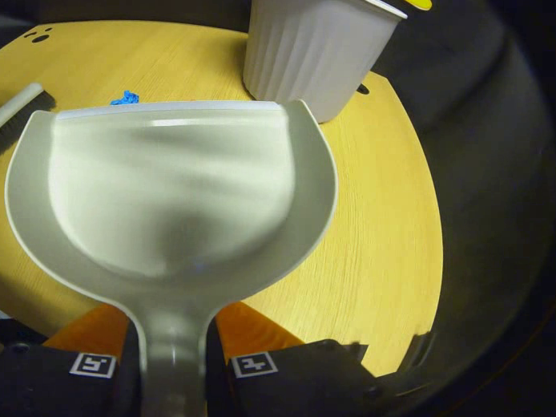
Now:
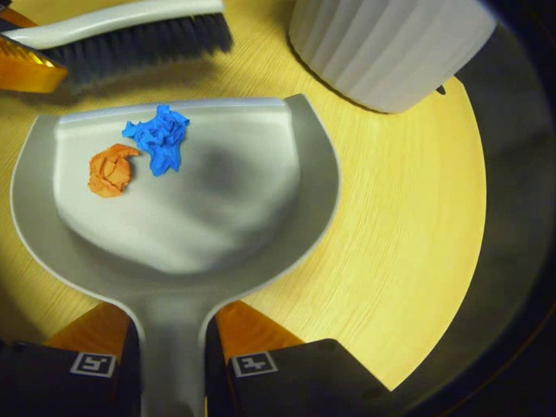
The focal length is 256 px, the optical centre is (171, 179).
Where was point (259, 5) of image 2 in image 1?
[215, 60]
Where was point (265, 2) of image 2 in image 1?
[218, 57]
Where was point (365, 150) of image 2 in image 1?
hidden
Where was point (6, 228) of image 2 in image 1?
hidden
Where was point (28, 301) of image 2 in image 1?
hidden
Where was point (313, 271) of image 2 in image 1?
hidden
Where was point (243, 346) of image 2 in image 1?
on the gripper
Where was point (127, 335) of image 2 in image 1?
on the gripper
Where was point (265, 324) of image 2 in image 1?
on the gripper
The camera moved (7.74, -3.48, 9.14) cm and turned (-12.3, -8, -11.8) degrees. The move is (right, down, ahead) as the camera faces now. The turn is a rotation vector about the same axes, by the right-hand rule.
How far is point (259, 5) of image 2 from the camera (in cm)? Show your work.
Same point in image 1: (215, 60)
Lens distortion: too large to triangulate
Depth by eye ~ 28.4 cm
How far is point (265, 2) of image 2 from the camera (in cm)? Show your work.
Same point in image 1: (218, 57)
Lens distortion: too large to triangulate
Depth by eye ~ 28.6 cm
